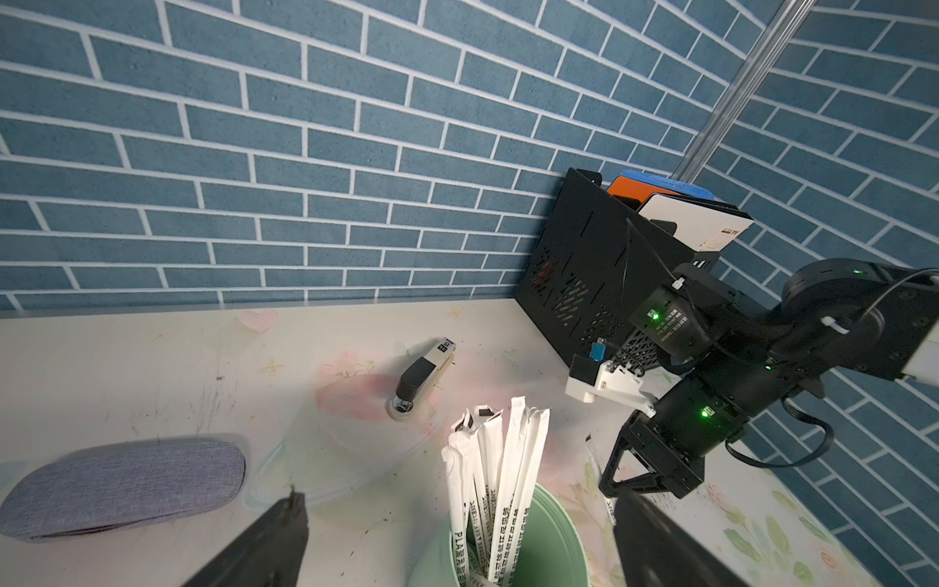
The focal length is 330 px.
Q: Imagine looking back at the camera from the far side of the scene. Would the grey pouch near 138,484 be on your left or right compared to the mint-green cup near 552,559?
A: right
Q: Suppose the picture is mirrored left-to-right. Is the mint-green cup near 552,559 then to the right or left of the grey pouch near 138,484?
A: left
